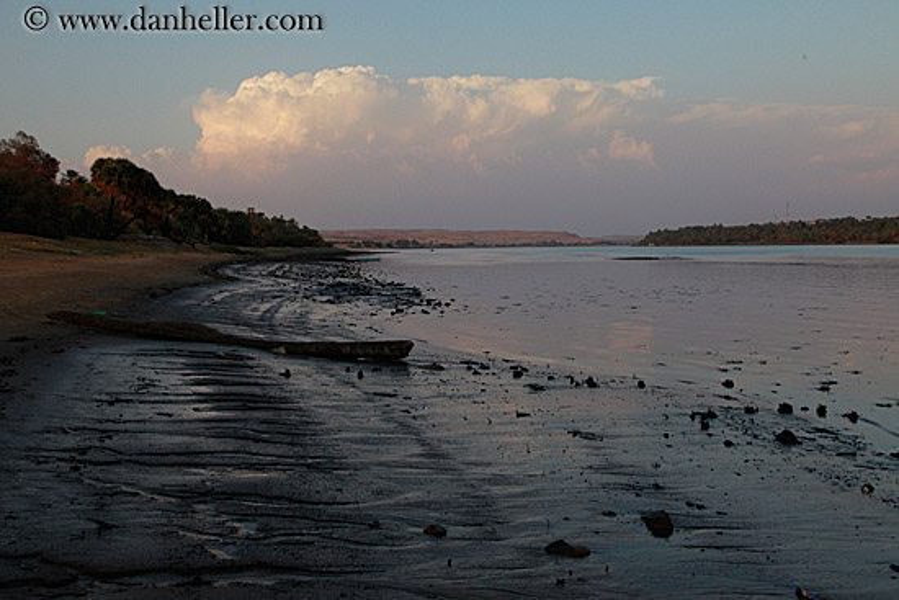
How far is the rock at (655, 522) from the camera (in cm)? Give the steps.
Endpoints: (641, 521), (673, 521)
Real size ≈ 33.3 cm
Size in pixels = 673 - 641 = 32 px
Focal length ≈ 630 px
Distance from the camera = focal length * real size / size in pixels = 630 * 33.3 / 32 = 655.6 cm
